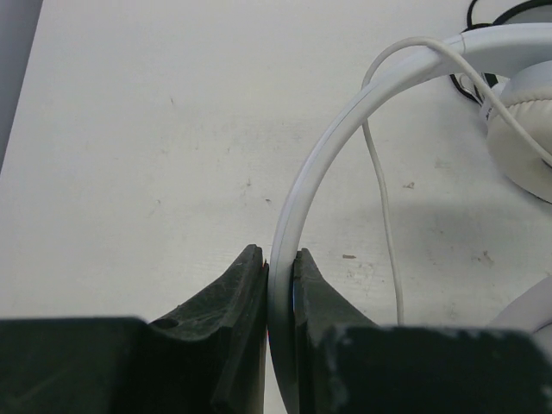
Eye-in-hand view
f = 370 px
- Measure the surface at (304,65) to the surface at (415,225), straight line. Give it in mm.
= 211
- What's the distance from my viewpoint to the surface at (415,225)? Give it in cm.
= 35.1
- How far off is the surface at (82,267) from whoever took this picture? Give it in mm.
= 393
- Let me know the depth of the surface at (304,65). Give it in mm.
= 413
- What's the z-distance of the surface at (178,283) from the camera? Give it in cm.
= 37.3
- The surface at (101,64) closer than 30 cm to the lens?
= No
